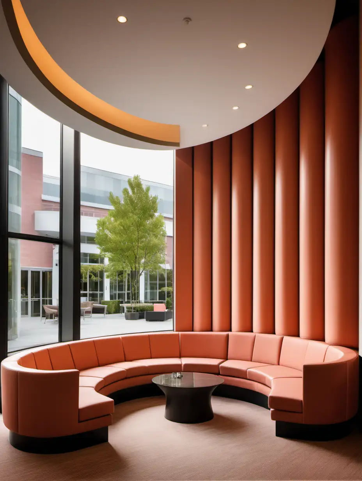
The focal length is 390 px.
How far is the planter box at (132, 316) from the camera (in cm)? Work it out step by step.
Opposite edges: (124, 316), (139, 316)
Real size ≈ 29.3 cm
Size in pixels = 139 - 124 = 15 px
Depth = focal length * real size / size in pixels = 390 * 29.3 / 15 = 761.8 cm
